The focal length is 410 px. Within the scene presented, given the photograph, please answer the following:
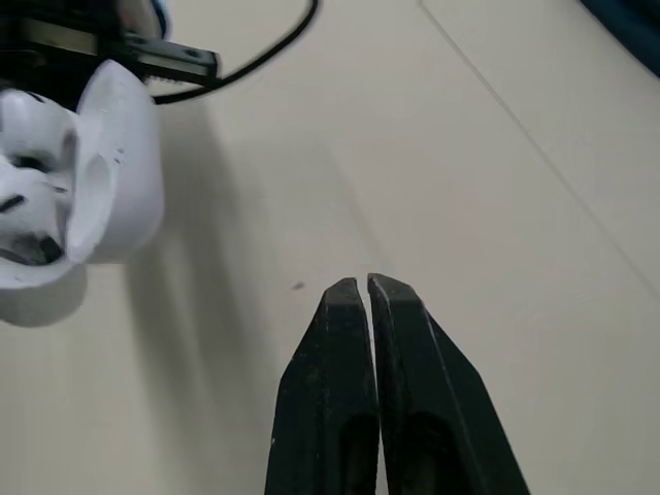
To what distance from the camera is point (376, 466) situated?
0.213 feet

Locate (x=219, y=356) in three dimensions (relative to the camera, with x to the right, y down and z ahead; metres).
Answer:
(-0.056, 0.053, 0.199)

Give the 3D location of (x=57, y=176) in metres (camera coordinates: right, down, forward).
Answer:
(-0.059, -0.016, 0.085)

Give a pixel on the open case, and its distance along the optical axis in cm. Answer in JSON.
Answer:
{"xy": [75, 197], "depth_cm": 8.2}

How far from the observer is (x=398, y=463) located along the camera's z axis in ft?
0.211

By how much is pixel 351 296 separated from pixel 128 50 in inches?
4.51

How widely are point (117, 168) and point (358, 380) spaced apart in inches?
2.41

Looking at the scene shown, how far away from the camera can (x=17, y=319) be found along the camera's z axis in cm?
8.1

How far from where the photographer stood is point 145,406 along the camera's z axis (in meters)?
0.181

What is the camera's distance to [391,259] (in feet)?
0.812

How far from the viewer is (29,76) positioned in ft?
0.400

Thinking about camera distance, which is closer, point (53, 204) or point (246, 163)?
point (53, 204)

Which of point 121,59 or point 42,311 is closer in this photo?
point 42,311

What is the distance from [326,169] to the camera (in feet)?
0.910

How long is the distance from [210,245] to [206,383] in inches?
3.05

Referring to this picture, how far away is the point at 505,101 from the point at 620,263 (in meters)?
0.168

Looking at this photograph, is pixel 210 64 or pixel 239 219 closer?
pixel 210 64

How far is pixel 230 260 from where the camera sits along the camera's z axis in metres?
0.228
